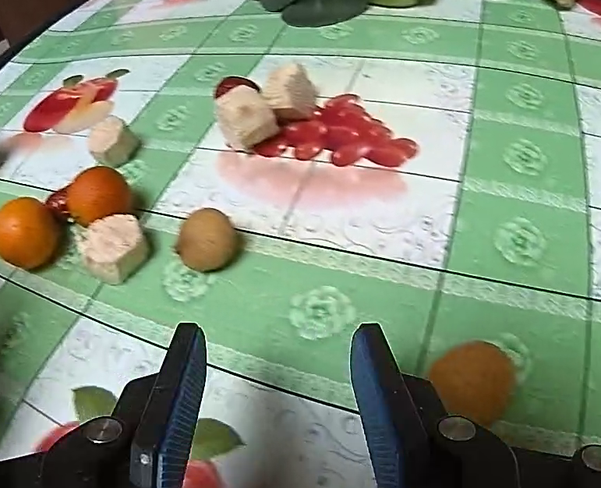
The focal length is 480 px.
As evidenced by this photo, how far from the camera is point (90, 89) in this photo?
32.1 centimetres

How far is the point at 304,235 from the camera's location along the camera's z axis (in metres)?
0.20

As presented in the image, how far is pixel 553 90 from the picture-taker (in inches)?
9.00

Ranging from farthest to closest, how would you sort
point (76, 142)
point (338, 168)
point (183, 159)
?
point (76, 142), point (183, 159), point (338, 168)

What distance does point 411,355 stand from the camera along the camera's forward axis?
6.16 inches

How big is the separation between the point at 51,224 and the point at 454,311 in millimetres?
180

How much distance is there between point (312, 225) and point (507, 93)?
13.3cm

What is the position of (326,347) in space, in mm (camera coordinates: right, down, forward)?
(9, 36, 164)

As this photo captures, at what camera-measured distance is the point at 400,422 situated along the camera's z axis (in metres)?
0.08

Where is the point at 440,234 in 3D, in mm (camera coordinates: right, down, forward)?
(55, -3, 185)

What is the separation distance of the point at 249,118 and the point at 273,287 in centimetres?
8.5

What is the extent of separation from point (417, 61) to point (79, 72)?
0.869ft

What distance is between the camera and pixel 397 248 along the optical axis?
0.18m

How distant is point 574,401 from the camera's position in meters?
0.13

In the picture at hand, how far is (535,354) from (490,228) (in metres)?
0.06

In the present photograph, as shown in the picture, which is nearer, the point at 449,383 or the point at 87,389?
the point at 449,383

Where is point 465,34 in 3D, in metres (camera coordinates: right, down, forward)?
(0.108, -0.133, 0.276)

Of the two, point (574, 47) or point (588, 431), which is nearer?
point (588, 431)

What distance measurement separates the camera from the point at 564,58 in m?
0.25

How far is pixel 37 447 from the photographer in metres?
0.15

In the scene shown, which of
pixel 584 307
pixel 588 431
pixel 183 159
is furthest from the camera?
pixel 183 159

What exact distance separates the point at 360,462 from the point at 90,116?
0.27 m

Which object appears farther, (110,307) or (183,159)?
(183,159)
